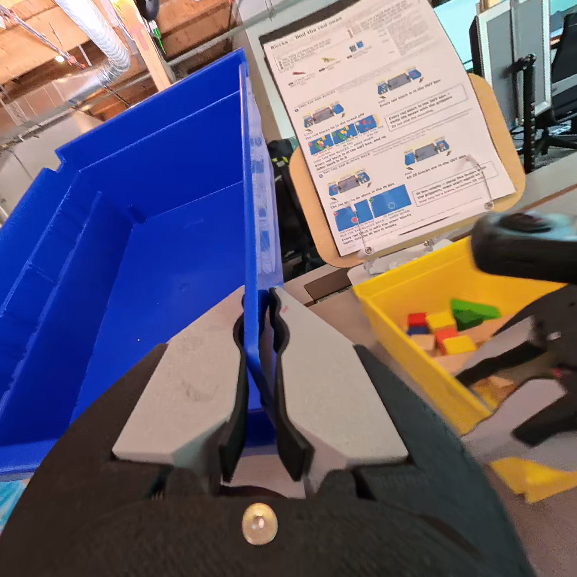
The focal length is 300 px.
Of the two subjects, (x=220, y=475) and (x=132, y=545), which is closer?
(x=132, y=545)

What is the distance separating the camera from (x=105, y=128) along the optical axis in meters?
0.284

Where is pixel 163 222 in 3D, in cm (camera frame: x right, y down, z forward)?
(-14.2, -7.2, 33.2)

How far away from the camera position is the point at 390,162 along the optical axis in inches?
21.57

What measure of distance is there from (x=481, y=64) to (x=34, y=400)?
3.893 feet

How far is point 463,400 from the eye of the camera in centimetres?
26.8

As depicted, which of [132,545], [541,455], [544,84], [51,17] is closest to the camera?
[132,545]

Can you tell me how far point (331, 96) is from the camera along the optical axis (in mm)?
573

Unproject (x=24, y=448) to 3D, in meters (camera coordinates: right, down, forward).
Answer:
(-0.150, 0.091, 0.150)

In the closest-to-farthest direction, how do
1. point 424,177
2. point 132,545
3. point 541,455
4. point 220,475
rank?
point 132,545
point 220,475
point 541,455
point 424,177

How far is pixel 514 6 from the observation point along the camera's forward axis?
2.953 ft

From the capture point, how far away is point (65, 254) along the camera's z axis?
0.260 metres

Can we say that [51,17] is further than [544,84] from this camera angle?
Yes

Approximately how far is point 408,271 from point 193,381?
442 mm

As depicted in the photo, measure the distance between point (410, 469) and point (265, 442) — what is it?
0.085m

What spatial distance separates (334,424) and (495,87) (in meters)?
1.181

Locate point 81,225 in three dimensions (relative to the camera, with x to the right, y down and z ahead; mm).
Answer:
(-206, -61, 285)

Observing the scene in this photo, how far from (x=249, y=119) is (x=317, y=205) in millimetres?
370

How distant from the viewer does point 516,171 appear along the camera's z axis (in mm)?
533

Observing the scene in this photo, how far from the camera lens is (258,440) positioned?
0.132 m

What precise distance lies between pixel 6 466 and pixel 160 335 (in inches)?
4.69

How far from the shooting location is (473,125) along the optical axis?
54.3 centimetres
